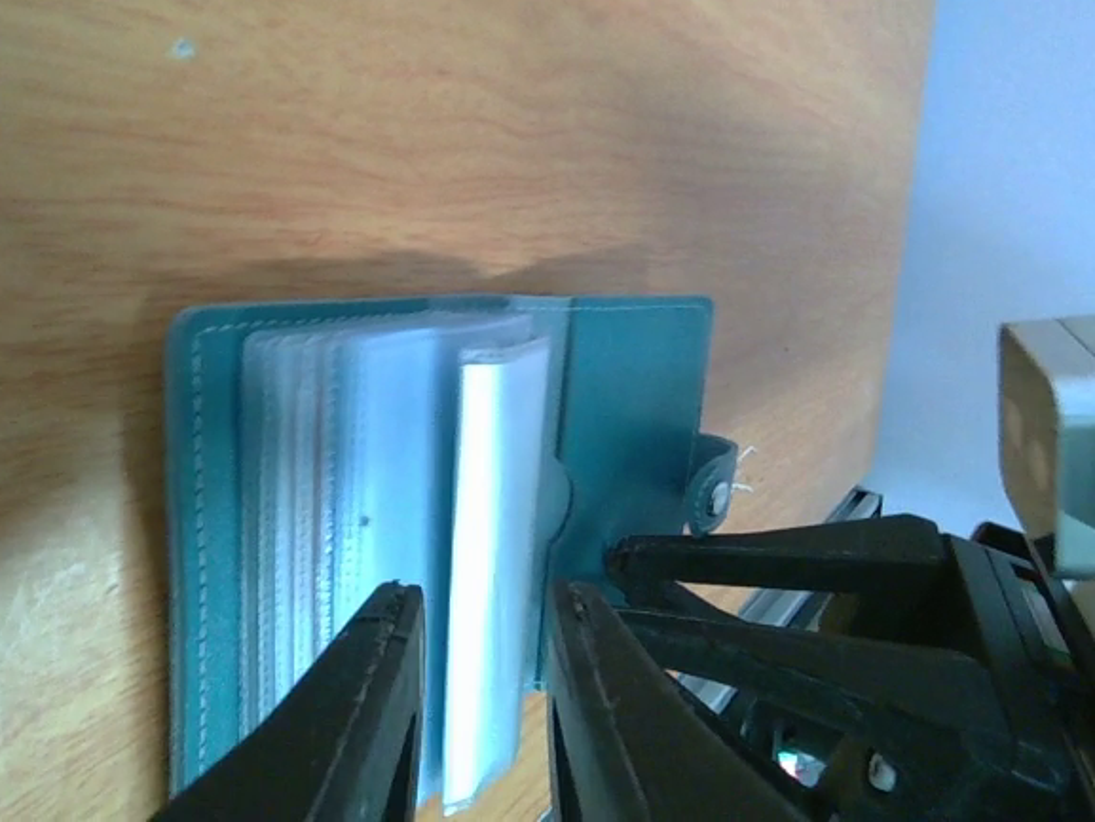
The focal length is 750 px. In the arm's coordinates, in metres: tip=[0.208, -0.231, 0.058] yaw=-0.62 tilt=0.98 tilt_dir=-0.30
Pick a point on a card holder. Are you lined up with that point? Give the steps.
Card holder: pixel (291, 395)
Where the gripper would land, going straight down: (321, 560)
Gap right in the image: about -0.003 m
Gap up in the image: about 0.026 m
Image right, in the arm's axes = (cos(yaw), sin(yaw)) = (cos(-0.62), sin(-0.62)) = (0.814, -0.581)
Image up, in the arm's axes = (-sin(yaw), cos(yaw)) = (0.581, 0.814)
Move = gap right * image right + gap up * image up = -0.003 * (0.814, -0.581) + 0.026 * (0.581, 0.814) = (0.013, 0.023) m
Goal = tip + move = (0.208, -0.231) + (0.013, 0.023) = (0.221, -0.208) m
Distance to move = sqrt(0.013^2 + 0.023^2) = 0.026 m
Lined up (within 0.02 m)? 0.026 >= 0.02, so no
